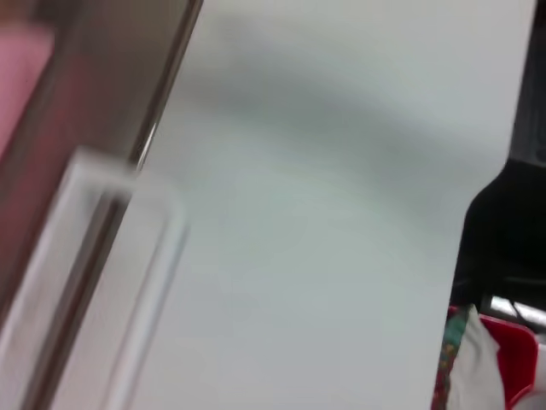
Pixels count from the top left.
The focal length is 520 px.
i need the depth for point (512,99)
Roughly is fine. Reply in plain English.
48 cm.
From where this photo was taken, how far away is point (321,99)? Roughly is fine. Reply in plain English.
Around 45 cm.
What's the straight distance from point (512,99) over to point (478,19)? Roughly is fine. Reply in plain English.
Around 8 cm.
Point (196,84) from point (321,99), distance? Roughly is fine. Reply in plain English.
Around 11 cm, point to point.
90 cm: is point (478,19) farther than that from the camera?
No.
